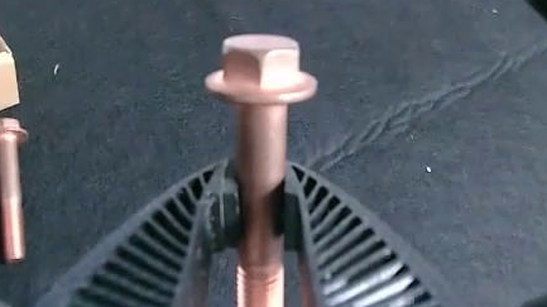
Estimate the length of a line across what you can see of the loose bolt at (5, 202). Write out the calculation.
Actual span ~ 6.7 cm
Endpoints: (5, 118), (5, 260)
Apparent span = 260 - 118 = 142 px
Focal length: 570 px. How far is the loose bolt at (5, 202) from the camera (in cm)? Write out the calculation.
Depth = focal length * actual span / apparent span = 570 * 6.7 / 142 = 26.9 cm
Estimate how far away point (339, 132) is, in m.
0.355
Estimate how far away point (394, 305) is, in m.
0.085
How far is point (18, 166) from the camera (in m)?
0.274
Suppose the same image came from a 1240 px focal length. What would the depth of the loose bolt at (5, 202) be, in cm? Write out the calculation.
Depth = focal length * actual span / apparent span = 1240 * 6.7 / 142 = 58.5 cm
